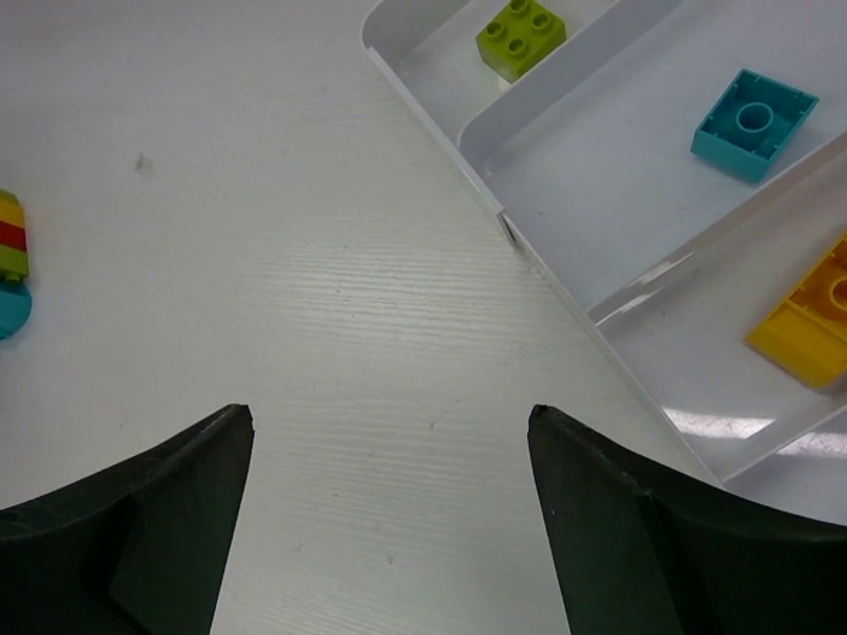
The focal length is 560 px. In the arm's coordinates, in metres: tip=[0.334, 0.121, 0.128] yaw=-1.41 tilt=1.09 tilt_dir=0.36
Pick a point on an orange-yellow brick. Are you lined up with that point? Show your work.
Orange-yellow brick: at (812, 327)
Going straight down, the gripper lands at: (487, 431)
Offset right in the picture ≈ 0.128 m
Offset up in the picture ≈ 0.036 m
Picture right, in the arm's axes = (cos(yaw), sin(yaw)) = (cos(-1.41), sin(-1.41)) = (0.160, -0.987)
Picture up, in the arm's axes = (-sin(yaw), cos(yaw)) = (0.987, 0.160)
Move = offset right * picture right + offset up * picture up = 0.128 * (0.160, -0.987) + 0.036 * (0.987, 0.160) = (0.056, -0.121) m
New position = tip + move = (0.334, 0.121) + (0.056, -0.121) = (0.390, 0.000) m
Distance to move = sqrt(0.056^2 + (-0.121)^2) = 0.133 m
Lined up (within 0.02 m)? 0.133 >= 0.02, so no
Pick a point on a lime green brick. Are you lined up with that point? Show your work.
Lime green brick: at (520, 36)
Going straight down, the gripper lands at: (487, 431)
Offset right in the picture ≈ 0.029 m
Offset up in the picture ≈ 0.187 m
Picture right, in the arm's axes = (cos(yaw), sin(yaw)) = (cos(-1.41), sin(-1.41)) = (0.160, -0.987)
Picture up, in the arm's axes = (-sin(yaw), cos(yaw)) = (0.987, 0.160)
Move = offset right * picture right + offset up * picture up = 0.029 * (0.160, -0.987) + 0.187 * (0.987, 0.160) = (0.189, 0.001) m
New position = tip + move = (0.334, 0.121) + (0.189, 0.001) = (0.523, 0.122) m
Distance to move = sqrt(0.189^2 + 0.001^2) = 0.189 m
Lined up (within 0.02 m)? 0.189 >= 0.02, so no
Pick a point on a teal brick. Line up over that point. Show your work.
Teal brick: at (753, 124)
Going straight down, the gripper lands at: (487, 431)
Offset right in the picture ≈ 0.122 m
Offset up in the picture ≈ 0.125 m
Picture right, in the arm's axes = (cos(yaw), sin(yaw)) = (cos(-1.41), sin(-1.41)) = (0.160, -0.987)
Picture up, in the arm's axes = (-sin(yaw), cos(yaw)) = (0.987, 0.160)
Move = offset right * picture right + offset up * picture up = 0.122 * (0.160, -0.987) + 0.125 * (0.987, 0.160) = (0.143, -0.100) m
New position = tip + move = (0.334, 0.121) + (0.143, -0.100) = (0.477, 0.021) m
Distance to move = sqrt(0.143^2 + (-0.100)^2) = 0.174 m
Lined up before the move (within 0.02 m)? 0.174 >= 0.02, so no
